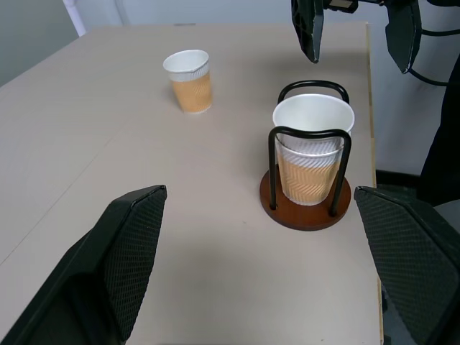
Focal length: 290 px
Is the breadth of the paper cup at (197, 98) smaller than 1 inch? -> No.
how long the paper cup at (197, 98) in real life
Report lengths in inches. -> 3.9 inches.
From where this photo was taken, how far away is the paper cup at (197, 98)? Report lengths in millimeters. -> 454 millimeters.
